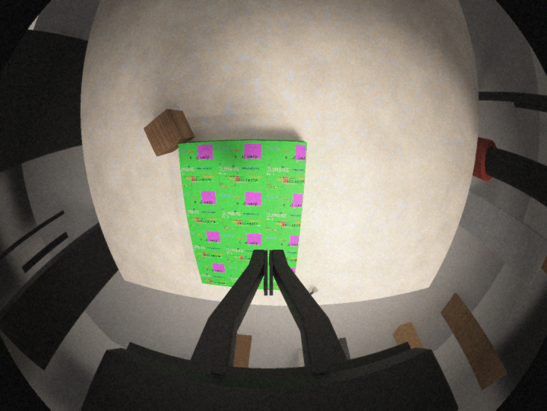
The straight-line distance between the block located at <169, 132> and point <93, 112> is 23.1 cm.
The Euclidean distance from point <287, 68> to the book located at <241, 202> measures 18.2 cm.
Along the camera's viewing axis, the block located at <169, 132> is 18.7 cm out.
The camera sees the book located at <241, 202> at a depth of 23.0 cm.
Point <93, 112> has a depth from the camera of 20.5 cm.
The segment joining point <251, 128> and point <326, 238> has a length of 19.5 cm.
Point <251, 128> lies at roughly 22.6 cm from the camera.
